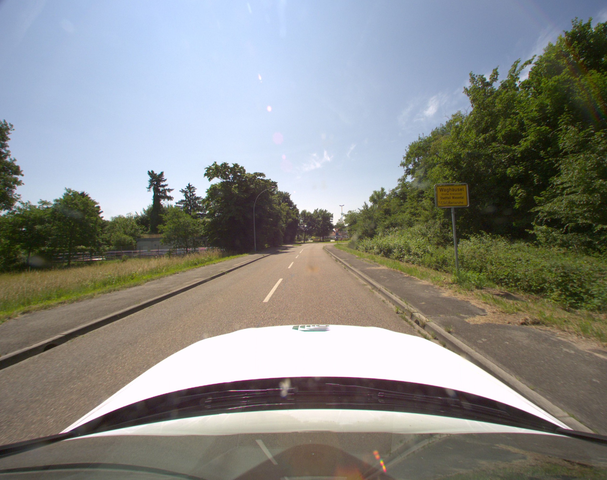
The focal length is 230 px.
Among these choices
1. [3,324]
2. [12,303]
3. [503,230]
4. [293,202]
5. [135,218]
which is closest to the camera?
[3,324]

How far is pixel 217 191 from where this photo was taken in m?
28.4

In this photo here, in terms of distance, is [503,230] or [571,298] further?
[503,230]

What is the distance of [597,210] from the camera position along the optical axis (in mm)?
9322

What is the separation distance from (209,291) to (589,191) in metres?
15.4

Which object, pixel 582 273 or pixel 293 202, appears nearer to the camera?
pixel 582 273

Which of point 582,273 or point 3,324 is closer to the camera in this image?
point 3,324

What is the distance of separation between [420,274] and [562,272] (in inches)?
136

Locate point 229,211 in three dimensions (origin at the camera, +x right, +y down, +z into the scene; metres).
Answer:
(-10.32, -3.52, 30.03)

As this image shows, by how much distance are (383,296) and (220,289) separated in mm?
4954

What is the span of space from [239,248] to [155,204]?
142ft

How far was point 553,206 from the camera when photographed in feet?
35.2

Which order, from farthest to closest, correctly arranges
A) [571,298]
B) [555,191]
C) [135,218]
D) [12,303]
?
[135,218] → [555,191] → [12,303] → [571,298]

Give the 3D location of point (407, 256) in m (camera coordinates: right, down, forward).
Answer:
(6.55, 1.19, 14.89)

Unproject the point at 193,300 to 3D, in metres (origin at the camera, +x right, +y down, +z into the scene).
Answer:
(-3.06, 1.63, 6.08)

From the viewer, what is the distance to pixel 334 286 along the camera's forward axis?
7043 mm

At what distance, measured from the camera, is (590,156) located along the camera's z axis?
32.1ft

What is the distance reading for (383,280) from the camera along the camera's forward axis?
23.8ft

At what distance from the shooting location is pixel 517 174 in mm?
13439

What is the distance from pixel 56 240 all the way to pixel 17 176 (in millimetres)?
10819

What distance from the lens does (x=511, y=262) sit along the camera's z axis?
7882mm

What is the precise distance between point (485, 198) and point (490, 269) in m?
10.3

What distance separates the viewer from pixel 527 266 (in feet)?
22.8
